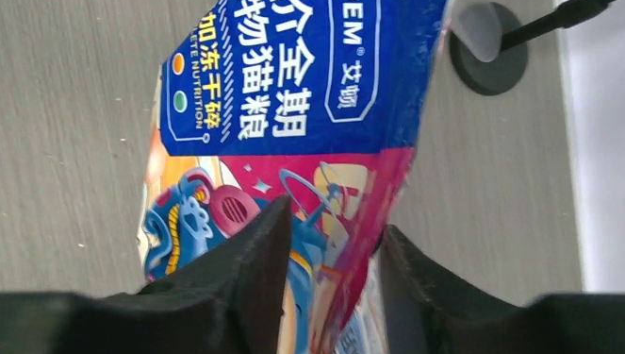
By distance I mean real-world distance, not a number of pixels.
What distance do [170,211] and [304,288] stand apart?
0.107 metres

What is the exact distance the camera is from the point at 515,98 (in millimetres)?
498

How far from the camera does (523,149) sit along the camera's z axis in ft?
1.644

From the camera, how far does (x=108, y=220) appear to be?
0.361 meters

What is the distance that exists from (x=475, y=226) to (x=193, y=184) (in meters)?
0.371

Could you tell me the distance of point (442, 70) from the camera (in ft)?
1.527

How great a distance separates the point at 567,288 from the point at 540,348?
605 mm

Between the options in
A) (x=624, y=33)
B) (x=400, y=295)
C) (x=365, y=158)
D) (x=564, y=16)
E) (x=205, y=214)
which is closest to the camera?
(x=400, y=295)

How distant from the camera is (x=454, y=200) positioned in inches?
18.45

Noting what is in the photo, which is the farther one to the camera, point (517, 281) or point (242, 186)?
point (517, 281)

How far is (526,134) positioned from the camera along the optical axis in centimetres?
50.3

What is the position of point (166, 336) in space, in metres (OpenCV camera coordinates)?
(-0.017, 0.018, 0.047)

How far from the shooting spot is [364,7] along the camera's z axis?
13.8 centimetres

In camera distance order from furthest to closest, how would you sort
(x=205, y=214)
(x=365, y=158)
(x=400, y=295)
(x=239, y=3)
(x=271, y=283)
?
(x=205, y=214)
(x=239, y=3)
(x=365, y=158)
(x=271, y=283)
(x=400, y=295)

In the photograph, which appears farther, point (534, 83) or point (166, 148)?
point (534, 83)

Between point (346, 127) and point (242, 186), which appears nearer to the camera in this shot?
point (346, 127)

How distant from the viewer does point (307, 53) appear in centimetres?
15.8

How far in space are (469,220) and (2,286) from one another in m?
0.458

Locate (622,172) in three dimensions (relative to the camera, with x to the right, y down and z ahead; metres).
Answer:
(0.395, -0.006, 0.489)

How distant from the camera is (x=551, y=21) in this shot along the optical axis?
0.383 metres

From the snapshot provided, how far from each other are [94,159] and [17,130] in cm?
5.9

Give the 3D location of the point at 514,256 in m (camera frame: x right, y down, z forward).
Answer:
(0.255, 0.100, 0.496)

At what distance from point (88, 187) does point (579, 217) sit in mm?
583
